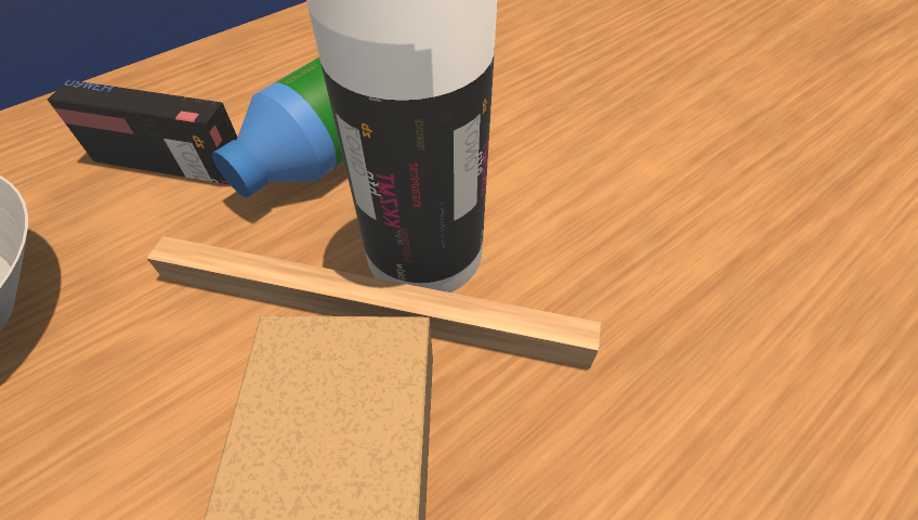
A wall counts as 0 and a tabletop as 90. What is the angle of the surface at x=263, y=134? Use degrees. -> 50°
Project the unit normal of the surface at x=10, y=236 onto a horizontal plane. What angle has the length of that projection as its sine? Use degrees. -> 53°
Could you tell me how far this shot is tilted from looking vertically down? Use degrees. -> 37°
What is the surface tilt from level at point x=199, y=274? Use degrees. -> 89°
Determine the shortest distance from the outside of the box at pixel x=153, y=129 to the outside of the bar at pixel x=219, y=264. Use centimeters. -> 6 centimeters
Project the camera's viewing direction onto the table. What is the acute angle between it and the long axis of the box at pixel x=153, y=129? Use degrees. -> 78°
